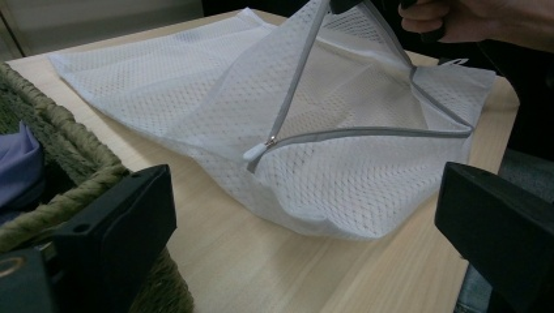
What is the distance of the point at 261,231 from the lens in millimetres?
215

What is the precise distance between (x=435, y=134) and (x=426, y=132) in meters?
0.011

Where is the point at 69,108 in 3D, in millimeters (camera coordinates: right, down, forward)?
(-240, -56, 326)

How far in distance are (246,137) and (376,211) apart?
126 millimetres

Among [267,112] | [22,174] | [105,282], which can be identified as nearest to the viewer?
[105,282]

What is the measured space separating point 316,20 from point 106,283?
0.255 meters

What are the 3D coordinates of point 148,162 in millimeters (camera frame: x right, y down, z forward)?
(-121, 5, 266)

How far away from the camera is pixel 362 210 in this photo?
23.1 cm

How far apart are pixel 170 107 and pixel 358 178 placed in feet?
0.741

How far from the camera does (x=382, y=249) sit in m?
0.210

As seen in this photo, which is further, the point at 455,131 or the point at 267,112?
the point at 455,131

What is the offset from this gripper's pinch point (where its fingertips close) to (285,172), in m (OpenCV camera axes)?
(-0.003, 0.006, 0.125)

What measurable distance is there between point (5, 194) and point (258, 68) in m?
0.197

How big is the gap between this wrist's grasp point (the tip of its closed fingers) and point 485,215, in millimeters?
61

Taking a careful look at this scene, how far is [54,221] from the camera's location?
0.067 meters

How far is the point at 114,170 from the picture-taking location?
0.080m

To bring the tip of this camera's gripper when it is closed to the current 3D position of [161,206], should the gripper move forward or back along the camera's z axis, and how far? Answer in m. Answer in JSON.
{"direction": "back", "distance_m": 0.029}

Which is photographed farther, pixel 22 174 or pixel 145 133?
pixel 145 133

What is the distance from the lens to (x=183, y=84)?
14.71 inches

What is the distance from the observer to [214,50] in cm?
47.4

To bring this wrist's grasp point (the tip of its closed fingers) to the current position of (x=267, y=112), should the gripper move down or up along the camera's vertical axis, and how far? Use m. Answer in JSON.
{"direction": "up", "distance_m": 0.046}

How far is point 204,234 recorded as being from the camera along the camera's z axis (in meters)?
0.211

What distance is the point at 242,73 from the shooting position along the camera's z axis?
26.1 centimetres

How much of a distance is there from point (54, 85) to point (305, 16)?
0.335 m

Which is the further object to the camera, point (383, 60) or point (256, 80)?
point (383, 60)

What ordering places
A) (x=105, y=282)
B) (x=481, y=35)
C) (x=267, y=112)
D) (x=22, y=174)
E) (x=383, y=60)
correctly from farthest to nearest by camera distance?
(x=383, y=60), (x=481, y=35), (x=267, y=112), (x=22, y=174), (x=105, y=282)

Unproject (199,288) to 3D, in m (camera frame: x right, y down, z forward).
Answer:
(-0.050, 0.085, 0.181)
